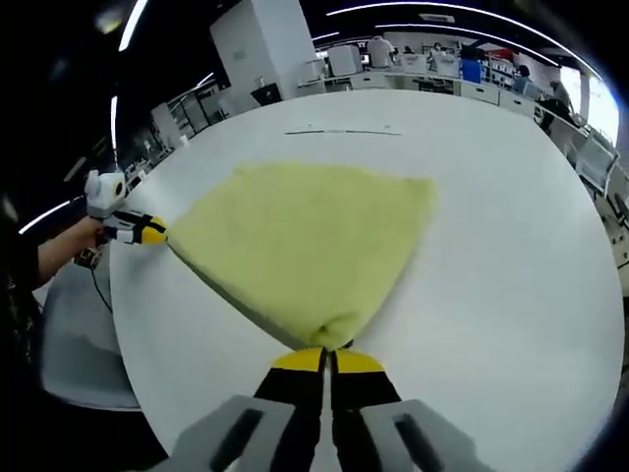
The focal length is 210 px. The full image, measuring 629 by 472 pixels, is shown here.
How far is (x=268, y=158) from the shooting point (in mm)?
369

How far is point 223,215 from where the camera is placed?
267mm

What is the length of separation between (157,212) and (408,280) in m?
0.56

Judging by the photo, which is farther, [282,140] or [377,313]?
[282,140]

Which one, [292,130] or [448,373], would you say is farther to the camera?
[292,130]

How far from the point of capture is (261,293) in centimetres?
16.3

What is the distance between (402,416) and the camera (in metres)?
0.05

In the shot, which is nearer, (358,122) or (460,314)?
(460,314)

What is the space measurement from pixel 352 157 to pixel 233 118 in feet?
4.54

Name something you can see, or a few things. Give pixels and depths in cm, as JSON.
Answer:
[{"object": "garment", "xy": [300, 241], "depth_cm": 18.5}, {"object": "table", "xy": [491, 256], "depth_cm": 13.9}]

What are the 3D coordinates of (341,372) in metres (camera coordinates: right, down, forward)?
(0.008, 0.055, 0.084)

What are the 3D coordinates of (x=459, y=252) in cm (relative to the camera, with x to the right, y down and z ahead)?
(11.5, 0.0, 15.1)

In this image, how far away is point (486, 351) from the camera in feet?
0.32

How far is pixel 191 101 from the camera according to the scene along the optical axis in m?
3.75

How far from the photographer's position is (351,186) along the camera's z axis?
0.23 m

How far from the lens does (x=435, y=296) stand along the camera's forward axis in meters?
0.14

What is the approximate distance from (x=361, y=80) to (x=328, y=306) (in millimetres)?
2379

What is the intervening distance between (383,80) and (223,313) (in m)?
2.36
